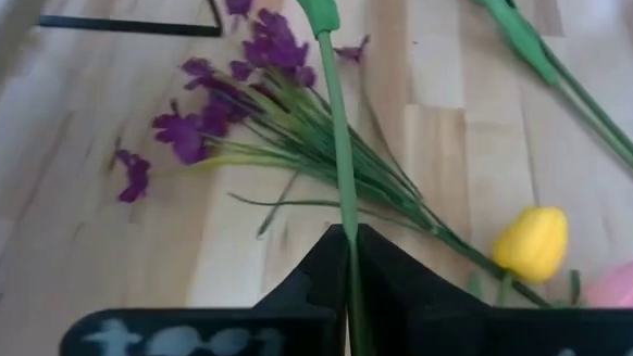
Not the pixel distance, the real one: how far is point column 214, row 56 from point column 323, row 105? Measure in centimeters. 10.7
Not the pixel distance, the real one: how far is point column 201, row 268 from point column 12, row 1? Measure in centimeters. 16.0
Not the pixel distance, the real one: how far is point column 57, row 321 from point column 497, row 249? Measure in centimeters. 27.0
